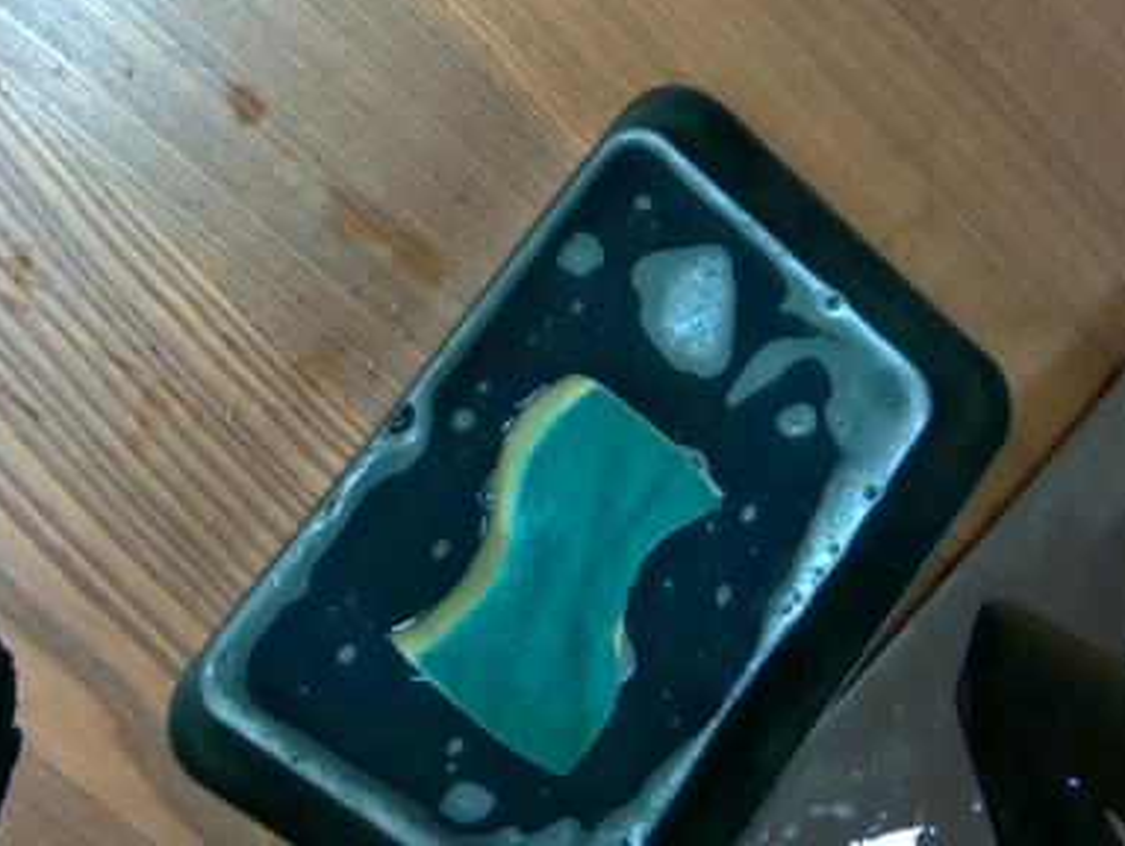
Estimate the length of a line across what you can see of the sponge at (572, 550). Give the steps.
Physical span: about 12.0 cm
Edge pixels: (475, 721), (647, 422)
Apparent span = sqrt((647 - 475)^2 + (721 - 422)^2) = 345 px
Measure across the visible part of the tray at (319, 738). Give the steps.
Physical span: about 19.8 cm
Edge pixels: (403, 399), (814, 720)
Apparent span = sqrt((814 - 403)^2 + (720 - 399)^2) = 521 px
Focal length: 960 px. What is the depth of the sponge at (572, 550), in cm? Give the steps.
Depth = focal length * physical span / apparent span = 960 * 12.0 / 345 = 33.4 cm
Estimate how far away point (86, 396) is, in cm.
30.9
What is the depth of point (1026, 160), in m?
0.395
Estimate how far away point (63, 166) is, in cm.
30.7
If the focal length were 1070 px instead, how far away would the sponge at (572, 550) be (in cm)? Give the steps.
Depth = focal length * physical span / apparent span = 1070 * 12.0 / 345 = 37.2 cm
